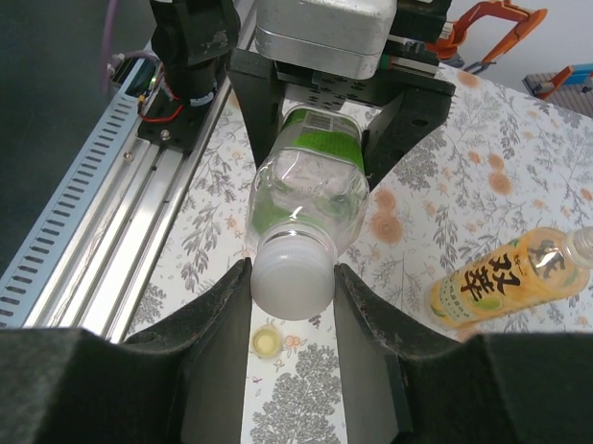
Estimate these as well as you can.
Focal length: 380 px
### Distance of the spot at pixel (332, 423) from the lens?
379 millimetres

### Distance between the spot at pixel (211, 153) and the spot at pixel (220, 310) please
417 millimetres

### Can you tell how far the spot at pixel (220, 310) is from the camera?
94 millimetres

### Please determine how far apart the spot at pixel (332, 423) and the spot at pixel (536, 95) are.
759 millimetres

